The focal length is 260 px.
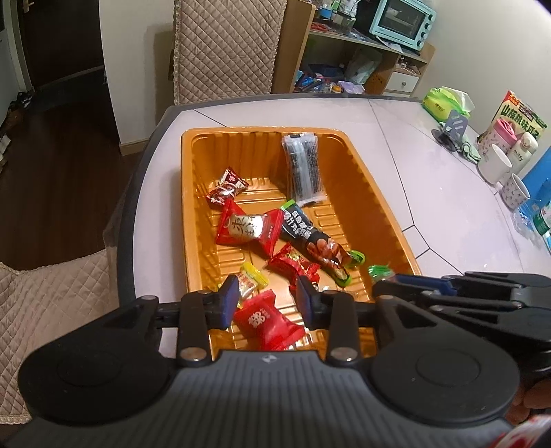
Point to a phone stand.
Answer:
[454,128]

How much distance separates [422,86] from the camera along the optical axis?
3.954ft

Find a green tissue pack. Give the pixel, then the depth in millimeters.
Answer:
[444, 103], 588 millimeters

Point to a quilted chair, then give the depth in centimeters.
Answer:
[227, 48], 84.4 centimeters

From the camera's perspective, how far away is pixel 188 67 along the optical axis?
84.2cm

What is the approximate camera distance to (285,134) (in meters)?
0.307

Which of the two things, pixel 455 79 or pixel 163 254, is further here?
pixel 455 79

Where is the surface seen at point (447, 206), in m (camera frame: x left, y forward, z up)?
(-0.339, 0.401, 0.022)

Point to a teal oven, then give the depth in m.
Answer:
(399, 20), 0.906 m

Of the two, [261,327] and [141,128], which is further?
[141,128]

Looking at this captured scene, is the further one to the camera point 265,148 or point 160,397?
point 265,148

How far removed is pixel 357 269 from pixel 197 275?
0.189 m

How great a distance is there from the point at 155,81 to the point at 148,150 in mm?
997

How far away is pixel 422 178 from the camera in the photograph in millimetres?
430

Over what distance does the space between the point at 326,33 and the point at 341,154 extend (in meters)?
0.782

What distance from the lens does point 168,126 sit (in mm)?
378

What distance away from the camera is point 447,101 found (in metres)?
0.579

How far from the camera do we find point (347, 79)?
1252mm

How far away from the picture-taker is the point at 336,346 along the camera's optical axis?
0.208ft

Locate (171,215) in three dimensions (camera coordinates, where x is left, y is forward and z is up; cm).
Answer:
(11.4, 28.8, 0.3)

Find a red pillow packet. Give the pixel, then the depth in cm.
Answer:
[246, 229], 26.2 cm

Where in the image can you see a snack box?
(516, 117)

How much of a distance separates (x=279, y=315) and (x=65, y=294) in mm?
586
